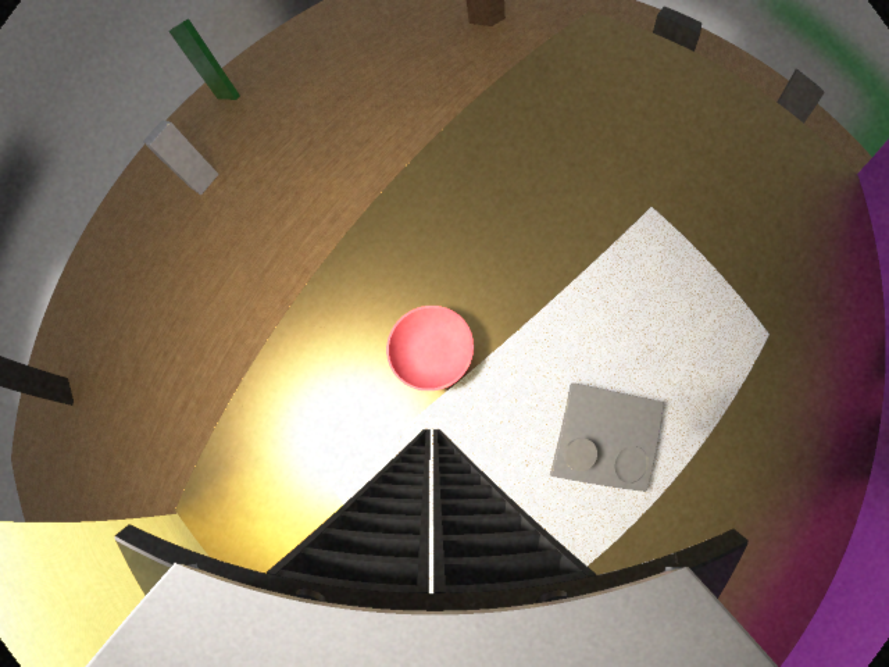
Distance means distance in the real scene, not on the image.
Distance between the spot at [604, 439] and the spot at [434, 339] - 22.6 cm
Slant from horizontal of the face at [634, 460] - 0 deg
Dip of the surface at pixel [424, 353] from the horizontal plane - 0 deg
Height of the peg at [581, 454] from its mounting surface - 1.2 cm
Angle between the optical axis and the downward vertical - 19 deg
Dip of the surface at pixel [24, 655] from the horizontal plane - 90 deg
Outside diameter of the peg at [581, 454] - 3.5 cm
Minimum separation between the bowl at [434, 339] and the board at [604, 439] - 11.5 cm
